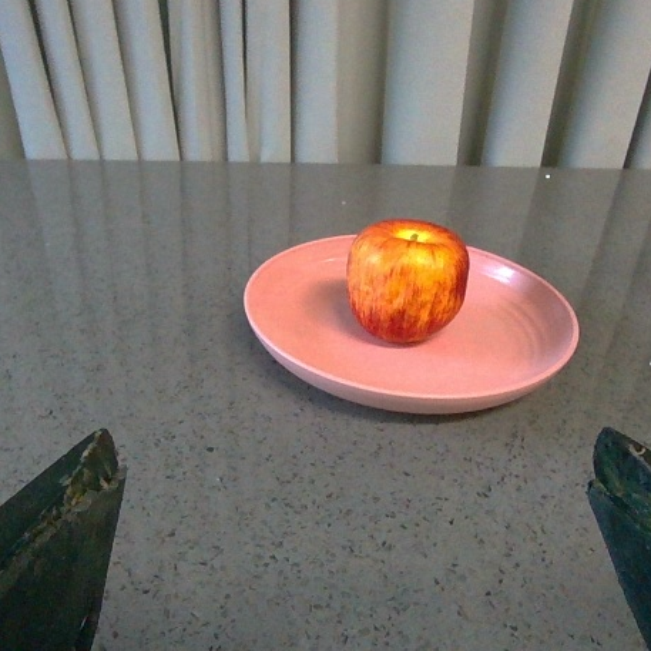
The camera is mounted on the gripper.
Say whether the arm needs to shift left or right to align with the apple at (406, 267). right
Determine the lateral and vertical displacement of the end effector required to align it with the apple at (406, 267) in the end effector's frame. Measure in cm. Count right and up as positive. 5.1, -5.8
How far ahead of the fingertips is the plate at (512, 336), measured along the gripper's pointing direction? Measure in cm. 21.5
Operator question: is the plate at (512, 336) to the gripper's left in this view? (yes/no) no
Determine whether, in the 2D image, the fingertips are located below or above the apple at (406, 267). below
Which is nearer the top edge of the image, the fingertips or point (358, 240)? point (358, 240)
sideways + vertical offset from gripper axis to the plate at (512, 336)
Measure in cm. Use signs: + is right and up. 12.4, -11.3
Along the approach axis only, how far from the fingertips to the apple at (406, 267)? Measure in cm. 19.6
